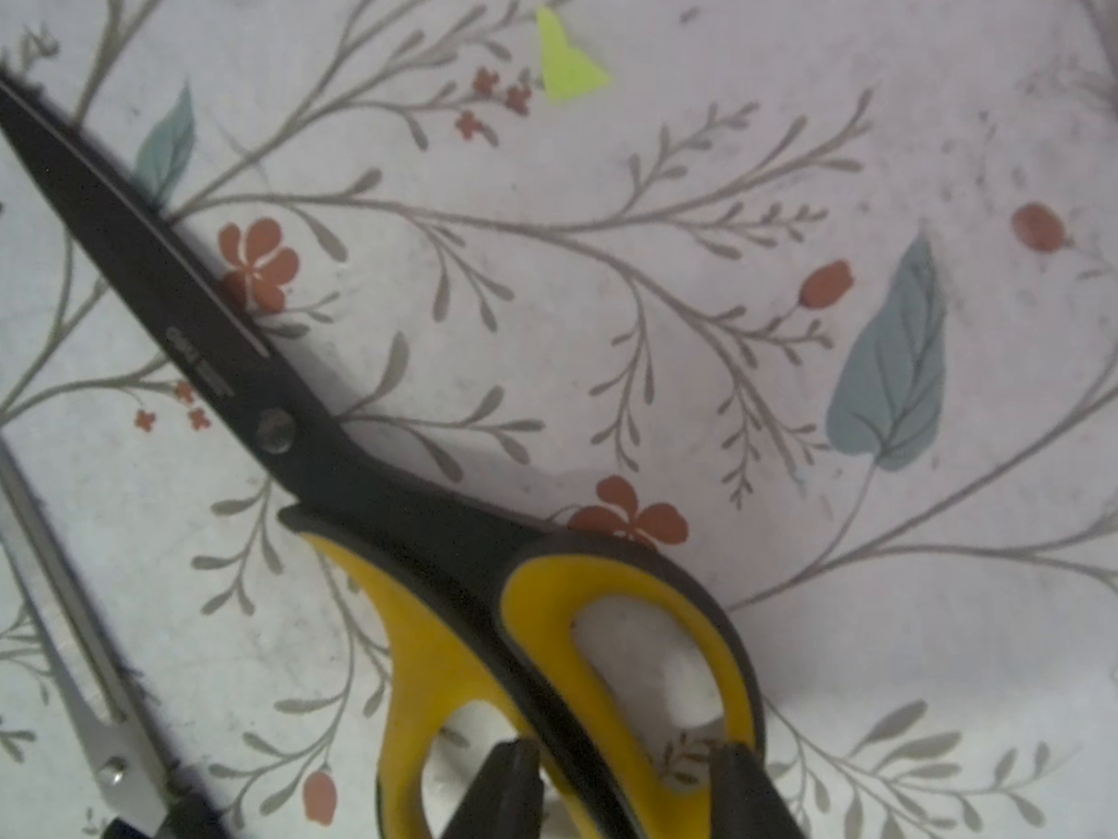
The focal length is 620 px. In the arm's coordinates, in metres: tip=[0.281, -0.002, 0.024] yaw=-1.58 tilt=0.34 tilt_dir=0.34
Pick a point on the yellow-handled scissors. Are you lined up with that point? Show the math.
Yellow-handled scissors: pixel (352, 470)
Where the gripper would land: (626, 750)
Gap right in the picture ≈ -0.047 m
Gap up in the picture ≈ 0.043 m
Picture right, in the arm's axes = (cos(yaw), sin(yaw)) = (cos(-1.58), sin(-1.58)) = (-0.009, -1.000)
Picture up, in the arm's axes = (-sin(yaw), cos(yaw)) = (1.000, -0.009)
Move = gap right × picture right + gap up × picture up = -0.047 × (-0.009, -1.000) + 0.043 × (1.000, -0.009) = (0.043, 0.047) m
New position = tip + move = (0.281, -0.002) + (0.043, 0.047) = (0.324, 0.045) m
Length of the move = √(0.043² + 0.047²) = 0.064 m
Lined up (within 0.02 m)? 0.064 ≥ 0.02, so no
